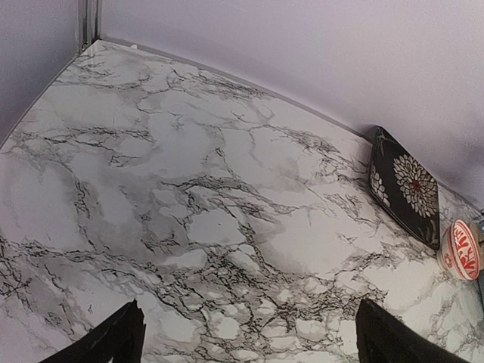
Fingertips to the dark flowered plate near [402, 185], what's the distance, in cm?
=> The dark flowered plate near [402, 185] lies roughly 42.6 cm from the fingertips.
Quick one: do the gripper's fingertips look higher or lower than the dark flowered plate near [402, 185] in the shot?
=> In the shot, the gripper's fingertips appear lower than the dark flowered plate near [402, 185].
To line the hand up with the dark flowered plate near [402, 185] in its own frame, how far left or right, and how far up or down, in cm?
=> To center the dark flowered plate near [402, 185] on the tool axis, the gripper moves 28.2 cm to the right and 8.1 cm down.
